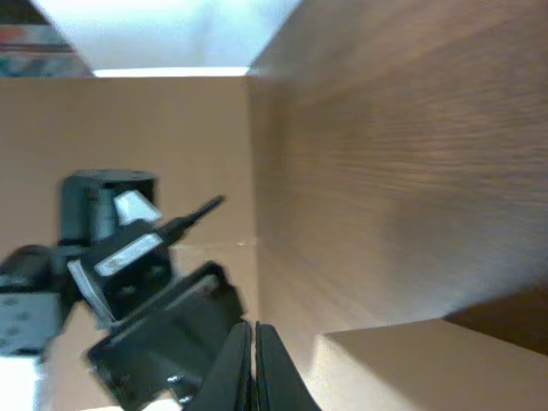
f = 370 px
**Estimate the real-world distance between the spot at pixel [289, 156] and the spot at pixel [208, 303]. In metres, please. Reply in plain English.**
The 3D distance between the spot at pixel [289, 156] and the spot at pixel [208, 303] comes to 0.423 metres.

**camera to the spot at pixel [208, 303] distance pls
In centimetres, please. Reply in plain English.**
In this image, the depth of the spot at pixel [208, 303] is roughly 22.4 centimetres.

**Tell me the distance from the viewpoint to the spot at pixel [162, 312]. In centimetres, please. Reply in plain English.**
The spot at pixel [162, 312] appears at a camera distance of 21.9 centimetres.

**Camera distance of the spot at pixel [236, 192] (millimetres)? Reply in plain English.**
The spot at pixel [236, 192] appears at a camera distance of 858 millimetres.

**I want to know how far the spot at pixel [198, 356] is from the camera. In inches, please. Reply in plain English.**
The spot at pixel [198, 356] appears at a camera distance of 8.0 inches.

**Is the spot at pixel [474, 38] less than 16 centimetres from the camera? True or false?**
false

